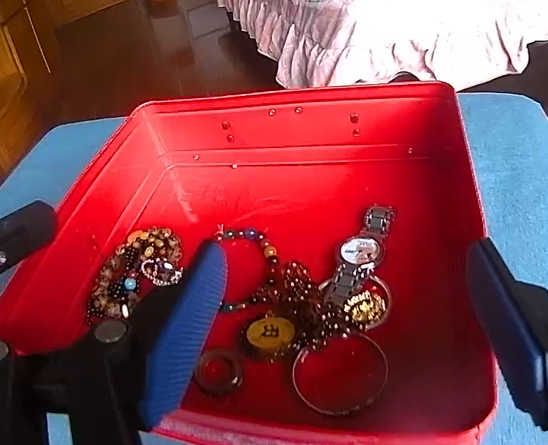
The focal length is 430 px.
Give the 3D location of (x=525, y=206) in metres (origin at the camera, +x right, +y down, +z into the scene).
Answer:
(0.168, -0.006, 0.256)

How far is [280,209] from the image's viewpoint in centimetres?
31.2

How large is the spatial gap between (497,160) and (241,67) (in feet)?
5.58

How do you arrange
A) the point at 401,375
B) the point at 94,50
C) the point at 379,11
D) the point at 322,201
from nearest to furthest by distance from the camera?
the point at 401,375 < the point at 322,201 < the point at 379,11 < the point at 94,50

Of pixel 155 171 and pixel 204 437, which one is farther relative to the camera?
pixel 155 171

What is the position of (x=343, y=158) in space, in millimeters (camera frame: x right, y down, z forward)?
(53, -49, 326)

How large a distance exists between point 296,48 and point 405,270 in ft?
2.89

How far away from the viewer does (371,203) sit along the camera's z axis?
29.3cm

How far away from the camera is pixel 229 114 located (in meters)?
0.32

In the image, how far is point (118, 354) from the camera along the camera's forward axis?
7.7 cm

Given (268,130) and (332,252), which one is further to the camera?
(268,130)

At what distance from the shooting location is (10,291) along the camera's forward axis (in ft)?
0.71

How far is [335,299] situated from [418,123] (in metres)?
0.14

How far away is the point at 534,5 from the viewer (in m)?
0.83

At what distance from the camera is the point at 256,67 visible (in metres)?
1.79

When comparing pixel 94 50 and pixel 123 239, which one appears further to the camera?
pixel 94 50

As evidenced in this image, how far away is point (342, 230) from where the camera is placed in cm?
28.4

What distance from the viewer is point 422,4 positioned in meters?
0.79

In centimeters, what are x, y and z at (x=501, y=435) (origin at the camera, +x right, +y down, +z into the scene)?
(10.0, 10.7, 16.7)

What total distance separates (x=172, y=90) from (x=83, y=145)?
4.771 feet

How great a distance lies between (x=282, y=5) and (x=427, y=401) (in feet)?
3.56

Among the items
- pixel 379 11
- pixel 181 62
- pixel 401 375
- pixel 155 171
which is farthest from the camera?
pixel 181 62

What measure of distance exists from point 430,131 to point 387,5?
2.091 ft
